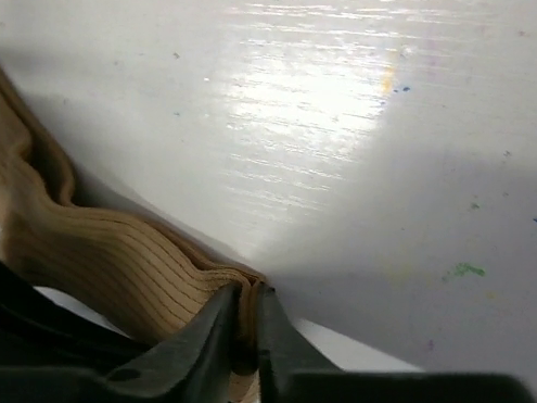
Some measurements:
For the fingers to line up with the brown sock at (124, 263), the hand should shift 49 millimetres left.
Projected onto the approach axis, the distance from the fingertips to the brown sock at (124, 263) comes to 20 millimetres.
